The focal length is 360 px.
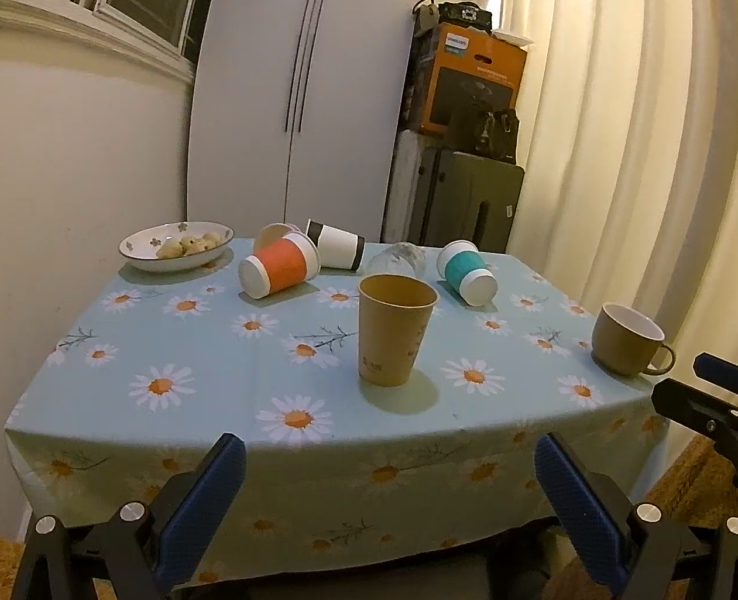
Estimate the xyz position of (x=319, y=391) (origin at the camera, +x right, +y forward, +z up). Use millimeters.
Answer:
(-45, 315, -81)

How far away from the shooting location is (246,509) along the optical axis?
268 millimetres

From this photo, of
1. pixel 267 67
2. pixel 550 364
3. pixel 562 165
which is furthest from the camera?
pixel 267 67

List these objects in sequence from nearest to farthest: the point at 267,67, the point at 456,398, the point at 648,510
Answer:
the point at 648,510 < the point at 456,398 < the point at 267,67

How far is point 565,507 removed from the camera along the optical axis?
78mm

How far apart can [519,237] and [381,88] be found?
0.986 m

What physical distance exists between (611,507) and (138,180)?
4.660 ft

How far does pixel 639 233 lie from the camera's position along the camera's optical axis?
872 mm

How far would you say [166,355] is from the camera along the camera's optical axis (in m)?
0.327

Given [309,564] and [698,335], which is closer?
[309,564]

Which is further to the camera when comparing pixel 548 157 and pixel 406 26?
pixel 406 26

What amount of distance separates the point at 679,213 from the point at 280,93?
1.663 meters

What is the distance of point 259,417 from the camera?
10.77 inches

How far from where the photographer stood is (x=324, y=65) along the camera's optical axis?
1.473 m

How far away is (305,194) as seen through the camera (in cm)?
175.5

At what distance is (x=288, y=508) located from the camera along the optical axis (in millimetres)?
280

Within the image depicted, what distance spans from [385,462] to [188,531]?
234mm

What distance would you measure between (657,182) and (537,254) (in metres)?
0.643

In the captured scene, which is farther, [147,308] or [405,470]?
[147,308]

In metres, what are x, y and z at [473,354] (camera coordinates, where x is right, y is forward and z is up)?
(0.120, 0.400, -0.062)

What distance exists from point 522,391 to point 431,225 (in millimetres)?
1216

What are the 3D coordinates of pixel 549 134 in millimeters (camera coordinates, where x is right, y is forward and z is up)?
(716, 1238, 696)

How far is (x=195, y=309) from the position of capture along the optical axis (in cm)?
41.7
